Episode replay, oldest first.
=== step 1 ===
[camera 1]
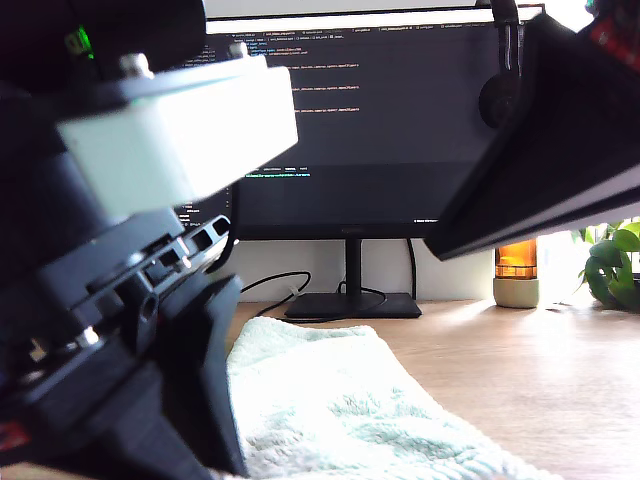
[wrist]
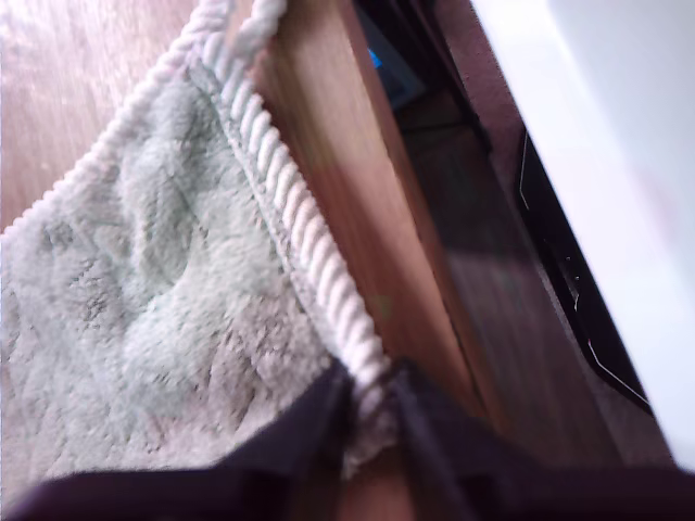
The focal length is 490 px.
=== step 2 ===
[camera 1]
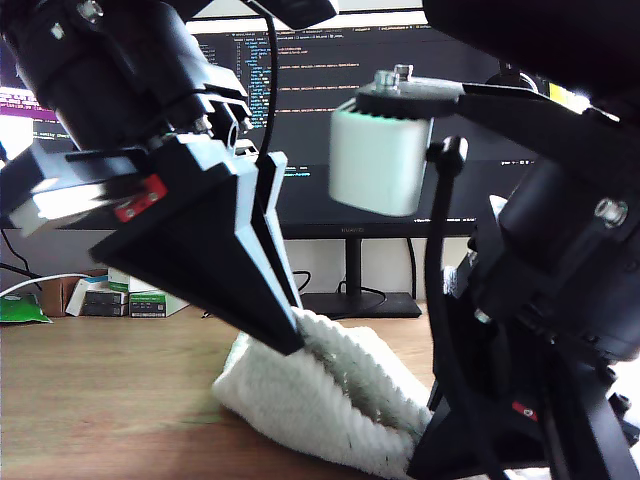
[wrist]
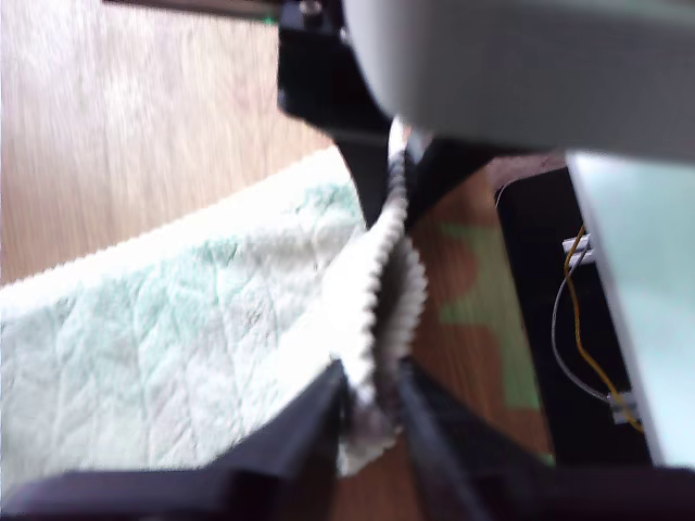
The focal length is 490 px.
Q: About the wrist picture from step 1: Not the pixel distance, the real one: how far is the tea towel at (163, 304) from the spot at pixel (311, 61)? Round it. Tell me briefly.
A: Just about 9 cm.
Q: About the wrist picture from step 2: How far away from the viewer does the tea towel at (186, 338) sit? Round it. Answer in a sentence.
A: I'd estimate 21 cm.
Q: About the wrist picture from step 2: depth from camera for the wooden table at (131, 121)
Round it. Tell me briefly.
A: Approximately 24 cm.
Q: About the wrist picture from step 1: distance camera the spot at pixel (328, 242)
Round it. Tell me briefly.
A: 13 cm, roughly.
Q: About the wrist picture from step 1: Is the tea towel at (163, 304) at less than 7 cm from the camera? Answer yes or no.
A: No.
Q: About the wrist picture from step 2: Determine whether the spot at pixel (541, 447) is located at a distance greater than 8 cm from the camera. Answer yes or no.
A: Yes.
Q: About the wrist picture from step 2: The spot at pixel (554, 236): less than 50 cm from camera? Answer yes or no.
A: No.
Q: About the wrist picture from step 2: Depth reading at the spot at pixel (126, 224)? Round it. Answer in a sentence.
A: I'd estimate 23 cm.
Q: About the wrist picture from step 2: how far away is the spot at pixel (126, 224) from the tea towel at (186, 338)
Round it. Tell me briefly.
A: About 7 cm apart.
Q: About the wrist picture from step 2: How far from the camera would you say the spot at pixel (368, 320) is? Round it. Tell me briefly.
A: Depth: 14 cm.
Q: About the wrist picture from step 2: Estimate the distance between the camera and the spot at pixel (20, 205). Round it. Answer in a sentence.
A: The depth is 26 cm.
